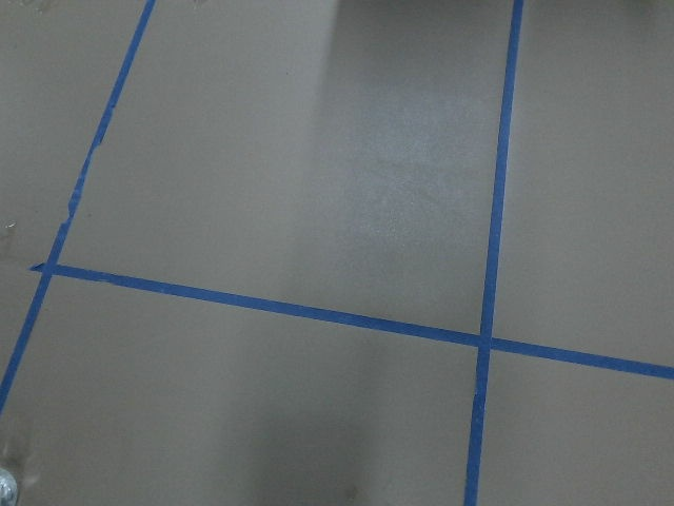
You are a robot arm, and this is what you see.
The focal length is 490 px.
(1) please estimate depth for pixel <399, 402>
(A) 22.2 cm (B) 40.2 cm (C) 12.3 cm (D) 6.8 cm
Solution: B
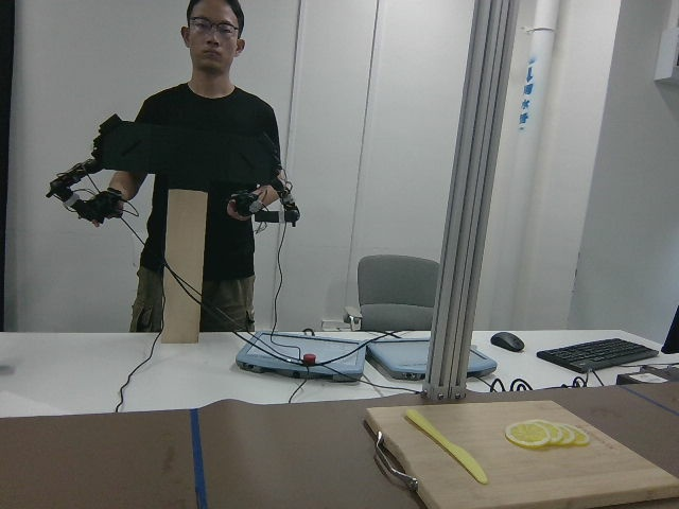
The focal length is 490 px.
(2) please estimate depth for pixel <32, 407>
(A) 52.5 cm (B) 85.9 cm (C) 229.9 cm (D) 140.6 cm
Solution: B
